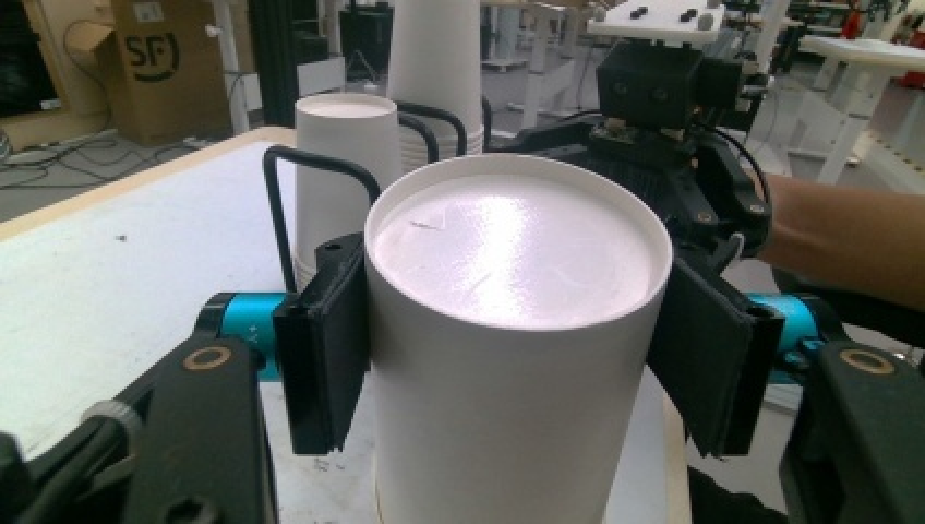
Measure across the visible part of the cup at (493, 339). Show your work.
True span ~ 5.1 cm
Endpoints: (371, 339), (649, 339)
Apparent span = 649 - 371 = 278 px
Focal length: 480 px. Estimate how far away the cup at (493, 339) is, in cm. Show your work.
Depth = focal length * true span / apparent span = 480 * 5.1 / 278 = 8.8 cm
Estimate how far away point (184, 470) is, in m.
0.050
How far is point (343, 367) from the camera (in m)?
0.084
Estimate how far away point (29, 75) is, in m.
2.146
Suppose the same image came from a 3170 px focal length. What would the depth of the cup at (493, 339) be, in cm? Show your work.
Depth = focal length * true span / apparent span = 3170 * 5.1 / 278 = 58.2 cm
